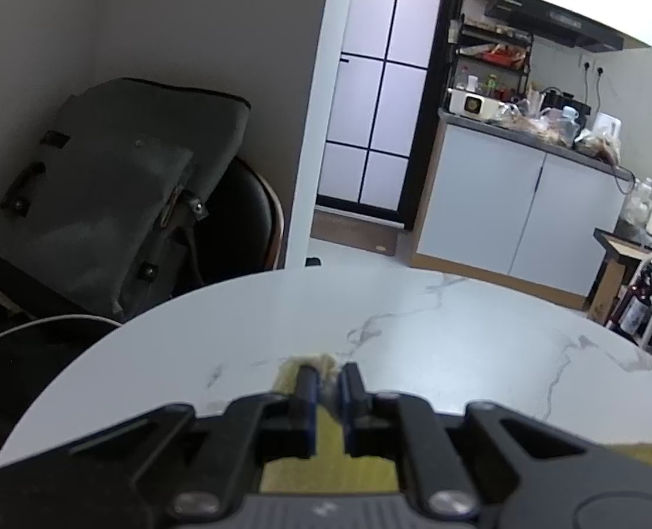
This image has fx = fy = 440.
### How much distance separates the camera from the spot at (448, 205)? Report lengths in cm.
192.7 centimeters

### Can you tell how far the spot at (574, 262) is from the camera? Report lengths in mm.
1892 millimeters

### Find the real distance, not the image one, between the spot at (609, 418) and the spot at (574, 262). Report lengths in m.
1.923 meters

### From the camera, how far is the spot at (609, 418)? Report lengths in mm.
264 millimeters

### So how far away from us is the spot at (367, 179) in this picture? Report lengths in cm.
249.8 centimeters

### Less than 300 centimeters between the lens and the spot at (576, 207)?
yes

